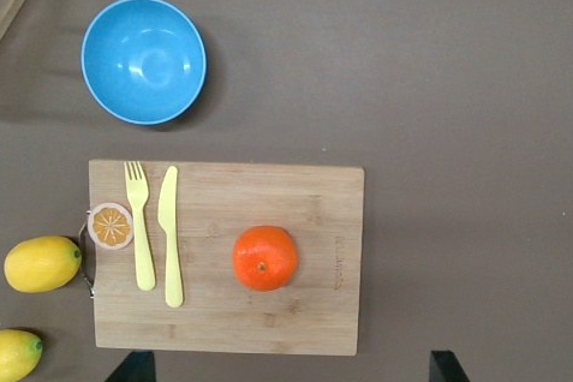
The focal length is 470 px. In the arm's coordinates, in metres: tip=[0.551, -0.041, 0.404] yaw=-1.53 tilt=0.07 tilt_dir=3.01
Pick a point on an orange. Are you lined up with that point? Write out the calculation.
Orange: at (264, 249)
Spot straight below the gripper: (319, 183)
Offset right in the picture ~ -0.060 m
Offset up in the picture ~ -0.063 m
Picture right, in the arm's axes = (cos(yaw), sin(yaw)) = (cos(-1.53), sin(-1.53)) = (0.041, -0.999)
Picture up, in the arm's axes = (-sin(yaw), cos(yaw)) = (0.999, 0.041)
Move = offset right * picture right + offset up * picture up = -0.060 * (0.041, -0.999) + (-0.063) * (0.999, 0.041) = (-0.065, 0.057) m
New position = tip + move = (0.551, -0.041) + (-0.065, 0.057) = (0.486, 0.016) m
Distance to move = sqrt((-0.065)**2 + 0.057**2) = 0.086 m
Lined up (within 0.02 m)? 0.086 >= 0.02, so no
